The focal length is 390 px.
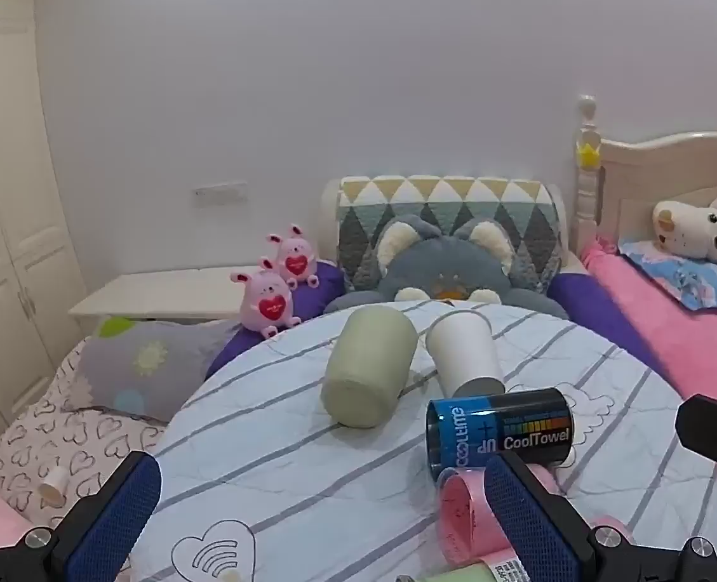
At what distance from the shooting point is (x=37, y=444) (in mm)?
816

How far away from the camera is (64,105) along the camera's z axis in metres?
1.31

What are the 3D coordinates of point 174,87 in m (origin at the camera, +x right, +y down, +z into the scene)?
(-0.668, -0.805, 1.231)

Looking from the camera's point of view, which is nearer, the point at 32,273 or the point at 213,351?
the point at 213,351

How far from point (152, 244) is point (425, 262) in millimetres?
1195

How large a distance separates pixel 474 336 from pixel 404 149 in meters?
0.99

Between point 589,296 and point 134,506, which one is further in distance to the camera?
point 589,296

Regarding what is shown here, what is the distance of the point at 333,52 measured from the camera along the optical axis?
3.645 feet

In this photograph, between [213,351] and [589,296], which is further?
[213,351]

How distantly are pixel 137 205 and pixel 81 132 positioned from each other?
49.4cm

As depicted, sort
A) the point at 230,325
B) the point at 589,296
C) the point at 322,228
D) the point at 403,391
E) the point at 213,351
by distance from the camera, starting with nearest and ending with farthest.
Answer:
1. the point at 403,391
2. the point at 589,296
3. the point at 213,351
4. the point at 230,325
5. the point at 322,228

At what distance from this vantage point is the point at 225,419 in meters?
0.35

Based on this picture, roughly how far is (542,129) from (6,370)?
2.28 metres

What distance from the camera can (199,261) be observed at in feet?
5.00

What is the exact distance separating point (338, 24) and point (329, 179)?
550 mm

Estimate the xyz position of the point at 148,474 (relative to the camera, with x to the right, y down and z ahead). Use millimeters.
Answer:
(-58, 50, 88)

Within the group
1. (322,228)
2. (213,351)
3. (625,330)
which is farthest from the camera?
(322,228)

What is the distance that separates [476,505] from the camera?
0.19 meters

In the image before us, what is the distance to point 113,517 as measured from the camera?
66 millimetres

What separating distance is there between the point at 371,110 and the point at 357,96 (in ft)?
0.22

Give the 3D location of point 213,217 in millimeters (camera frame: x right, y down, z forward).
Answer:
(-555, -297, 1431)

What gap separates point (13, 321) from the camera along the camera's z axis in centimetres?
123.8

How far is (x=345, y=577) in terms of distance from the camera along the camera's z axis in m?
0.20
